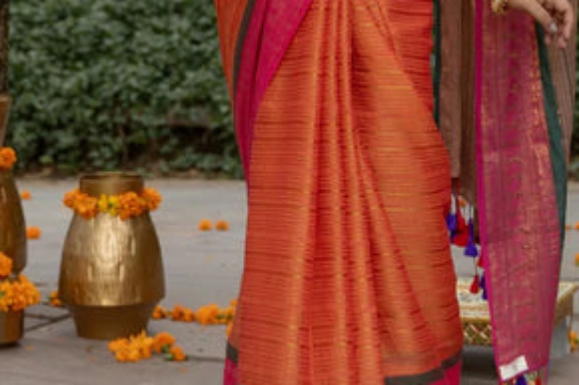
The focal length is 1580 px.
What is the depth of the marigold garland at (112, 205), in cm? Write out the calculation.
Opposite edges: (63, 203), (161, 201)
Physical span ≈ 26.4 cm
Span in the image = sqrt((161 - 63)^2 + (203 - 201)^2) = 98 px
Distance = focal length * physical span / span in the image = 1580 * 26.4 / 98 = 425.6 cm
